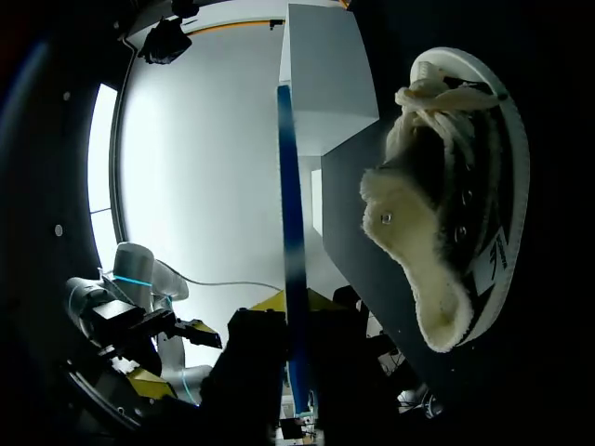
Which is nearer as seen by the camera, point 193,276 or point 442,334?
point 442,334

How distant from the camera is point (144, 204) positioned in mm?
1339

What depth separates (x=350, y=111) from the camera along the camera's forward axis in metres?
0.259

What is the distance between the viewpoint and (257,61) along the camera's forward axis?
1175mm

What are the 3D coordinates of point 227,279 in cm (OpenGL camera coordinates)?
(-63.0, -50.3, -157.8)

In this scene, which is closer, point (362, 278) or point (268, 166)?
point (362, 278)

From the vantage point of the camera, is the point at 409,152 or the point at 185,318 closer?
the point at 409,152

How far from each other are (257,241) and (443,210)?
1.532m

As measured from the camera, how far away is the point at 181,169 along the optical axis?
132.9 cm

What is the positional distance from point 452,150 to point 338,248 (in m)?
0.493

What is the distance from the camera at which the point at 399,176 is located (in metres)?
0.084

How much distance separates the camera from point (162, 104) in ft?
3.815

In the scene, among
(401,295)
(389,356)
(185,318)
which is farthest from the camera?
(185,318)

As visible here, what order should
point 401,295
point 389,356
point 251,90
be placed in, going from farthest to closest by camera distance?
1. point 389,356
2. point 251,90
3. point 401,295

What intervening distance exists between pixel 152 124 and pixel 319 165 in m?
1.525

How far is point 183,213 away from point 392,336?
5.295 ft

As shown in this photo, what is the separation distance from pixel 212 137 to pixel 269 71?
713 mm

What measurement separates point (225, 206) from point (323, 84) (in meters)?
1.351

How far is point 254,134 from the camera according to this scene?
135.1 cm

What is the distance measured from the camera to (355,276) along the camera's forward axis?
1.399 feet

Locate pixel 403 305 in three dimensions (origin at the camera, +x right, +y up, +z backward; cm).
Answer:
(15.2, -12.3, -23.9)

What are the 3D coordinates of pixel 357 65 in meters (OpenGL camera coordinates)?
(0.099, 0.268, -0.246)

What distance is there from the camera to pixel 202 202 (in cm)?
141.0
